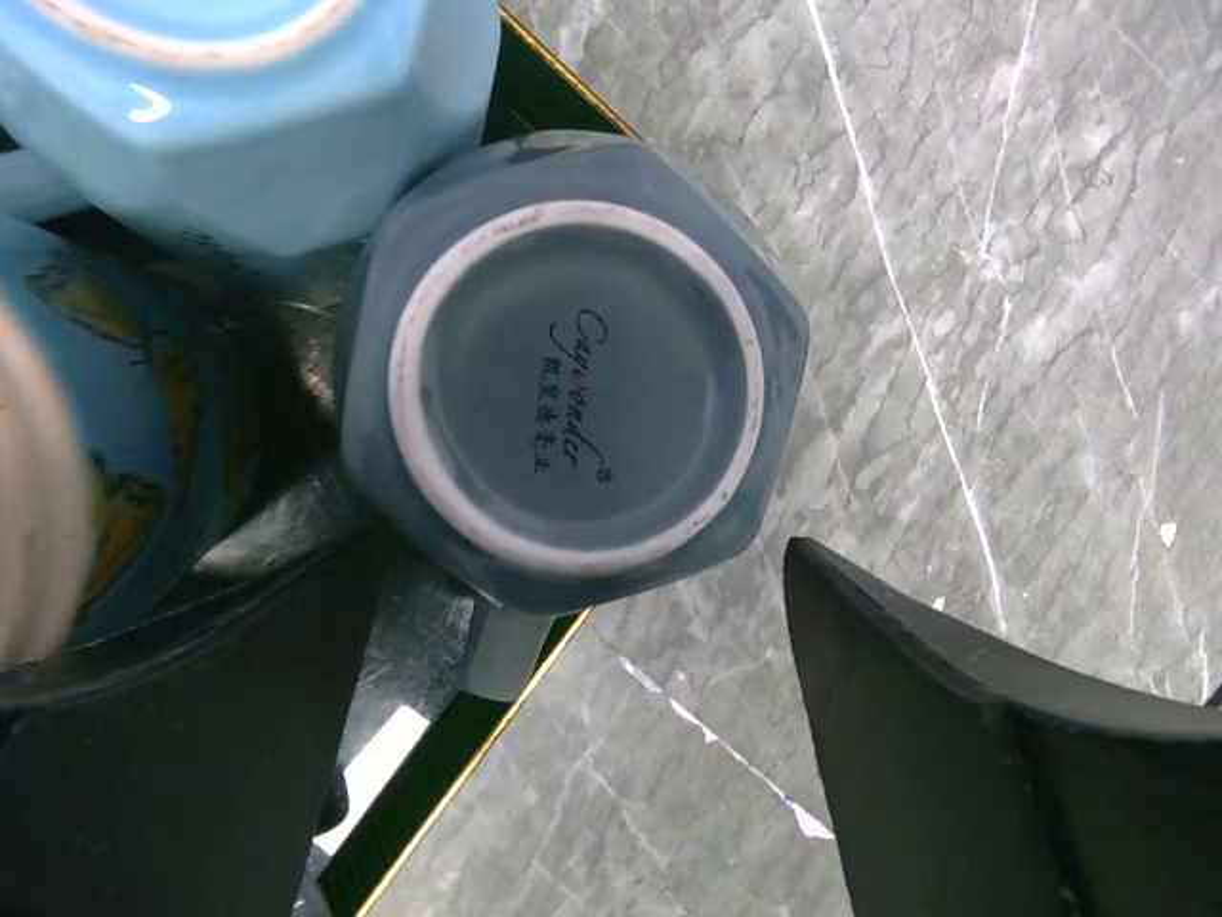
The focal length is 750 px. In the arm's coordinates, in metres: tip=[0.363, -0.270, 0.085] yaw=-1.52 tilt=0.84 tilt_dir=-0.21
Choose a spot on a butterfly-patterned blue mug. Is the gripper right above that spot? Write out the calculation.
Butterfly-patterned blue mug: pixel (128, 419)
Going straight down, the gripper lands at: (524, 504)
Error right in the picture ≈ -0.070 m
Error up in the picture ≈ 0.028 m
Picture right, in the arm's axes = (cos(yaw), sin(yaw)) = (cos(-1.52), sin(-1.52)) = (0.051, -0.999)
Picture up, in the arm's axes = (-sin(yaw), cos(yaw)) = (0.999, 0.051)
Move = error right · picture right + error up · picture up = -0.070 · (0.051, -0.999) + 0.028 · (0.999, 0.051) = (0.024, 0.071) m
Goal = tip + move = (0.363, -0.270) + (0.024, 0.071) = (0.387, -0.199) m
Distance to move = √(0.024² + 0.071²) = 0.075 m
Lined up (within 0.02 m)? 0.075 ≥ 0.02, so no
